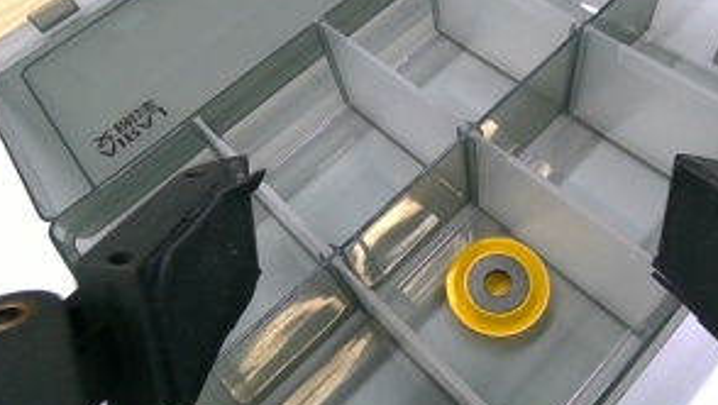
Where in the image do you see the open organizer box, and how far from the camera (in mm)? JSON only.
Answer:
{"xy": [689, 125], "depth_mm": 137}

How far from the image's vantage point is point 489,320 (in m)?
0.147

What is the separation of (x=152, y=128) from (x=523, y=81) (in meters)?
0.125

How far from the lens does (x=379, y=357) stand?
15.4 cm

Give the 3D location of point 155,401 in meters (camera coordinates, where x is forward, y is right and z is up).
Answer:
(0.073, -0.026, -0.026)

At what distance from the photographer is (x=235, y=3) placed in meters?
0.243

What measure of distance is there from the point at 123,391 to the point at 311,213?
11.2cm

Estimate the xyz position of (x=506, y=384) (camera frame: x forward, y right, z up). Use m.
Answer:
(0.143, 0.041, -0.050)

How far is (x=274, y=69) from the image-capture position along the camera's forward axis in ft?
0.545

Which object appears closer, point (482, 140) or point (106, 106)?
point (482, 140)

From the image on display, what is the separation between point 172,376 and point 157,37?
20.3 centimetres

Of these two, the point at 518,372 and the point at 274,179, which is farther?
the point at 274,179

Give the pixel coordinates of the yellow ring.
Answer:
[496,286]

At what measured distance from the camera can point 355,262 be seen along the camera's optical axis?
0.450ft

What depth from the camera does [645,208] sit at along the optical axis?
15.7 cm

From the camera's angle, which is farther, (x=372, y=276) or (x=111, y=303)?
(x=372, y=276)

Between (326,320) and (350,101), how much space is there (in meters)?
0.085

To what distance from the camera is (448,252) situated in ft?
0.537

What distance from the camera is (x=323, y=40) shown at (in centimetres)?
16.9
